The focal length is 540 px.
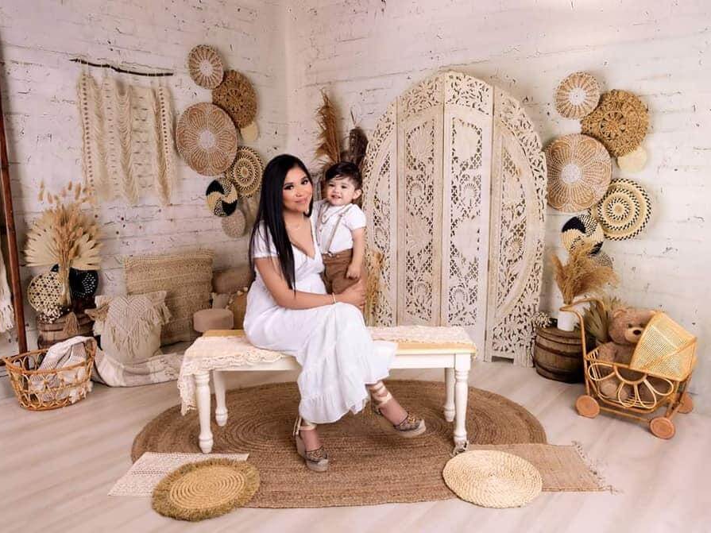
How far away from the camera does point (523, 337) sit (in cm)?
393

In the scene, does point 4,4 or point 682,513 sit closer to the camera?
point 682,513

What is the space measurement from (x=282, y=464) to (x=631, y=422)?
196 cm

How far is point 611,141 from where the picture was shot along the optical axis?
3478 mm

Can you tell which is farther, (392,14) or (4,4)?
(392,14)

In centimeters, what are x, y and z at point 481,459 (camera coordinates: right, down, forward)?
(62, 94, 265)

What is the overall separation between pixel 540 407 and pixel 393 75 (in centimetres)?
290

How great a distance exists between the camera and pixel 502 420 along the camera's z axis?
3.10 meters

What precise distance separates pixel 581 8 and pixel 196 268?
347 centimetres

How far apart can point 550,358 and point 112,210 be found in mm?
3422

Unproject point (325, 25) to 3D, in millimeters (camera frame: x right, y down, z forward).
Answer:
(-277, -2214, 5007)

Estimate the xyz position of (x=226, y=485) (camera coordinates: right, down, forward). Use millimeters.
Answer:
(-580, 989, 2460)

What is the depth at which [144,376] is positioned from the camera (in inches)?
149

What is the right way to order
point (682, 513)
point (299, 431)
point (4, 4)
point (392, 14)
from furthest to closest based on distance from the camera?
1. point (392, 14)
2. point (4, 4)
3. point (299, 431)
4. point (682, 513)

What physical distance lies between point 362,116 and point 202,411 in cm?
304

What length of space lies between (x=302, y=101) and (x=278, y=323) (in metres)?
3.29

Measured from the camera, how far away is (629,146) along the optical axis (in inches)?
134

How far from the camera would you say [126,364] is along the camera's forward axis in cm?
386

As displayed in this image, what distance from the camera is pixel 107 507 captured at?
235 cm

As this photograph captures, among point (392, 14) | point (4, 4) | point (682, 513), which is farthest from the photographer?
point (392, 14)

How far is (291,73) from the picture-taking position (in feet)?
17.6

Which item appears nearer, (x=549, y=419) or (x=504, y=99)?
(x=549, y=419)

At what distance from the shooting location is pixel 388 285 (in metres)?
4.41
